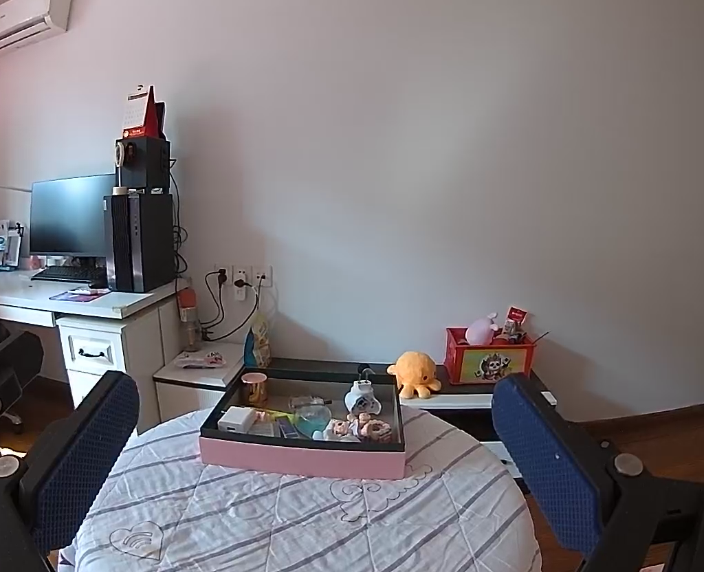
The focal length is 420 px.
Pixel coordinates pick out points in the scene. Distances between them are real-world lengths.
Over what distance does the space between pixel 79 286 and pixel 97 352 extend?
40.7cm

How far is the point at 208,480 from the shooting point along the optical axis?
499mm

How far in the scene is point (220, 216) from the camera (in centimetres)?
168.7

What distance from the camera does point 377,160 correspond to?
1625 mm

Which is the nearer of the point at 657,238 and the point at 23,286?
the point at 23,286

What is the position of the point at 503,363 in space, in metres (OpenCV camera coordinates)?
(0.576, 0.296, 1.520)

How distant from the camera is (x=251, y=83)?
1591 mm

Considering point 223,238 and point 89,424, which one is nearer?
point 89,424

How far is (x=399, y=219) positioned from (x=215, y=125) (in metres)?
0.861

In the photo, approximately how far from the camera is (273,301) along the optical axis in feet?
5.695

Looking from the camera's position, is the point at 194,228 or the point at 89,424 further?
the point at 194,228

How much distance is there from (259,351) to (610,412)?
5.604 ft

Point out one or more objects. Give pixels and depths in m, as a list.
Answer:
- quilt [306,555]: 0.385 m

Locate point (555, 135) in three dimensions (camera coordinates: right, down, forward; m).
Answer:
(0.880, -0.618, 1.571)

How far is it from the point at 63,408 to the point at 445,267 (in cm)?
198.8

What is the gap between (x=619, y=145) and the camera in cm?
155.8

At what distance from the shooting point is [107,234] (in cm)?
137.1

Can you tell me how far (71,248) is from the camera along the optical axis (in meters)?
1.580
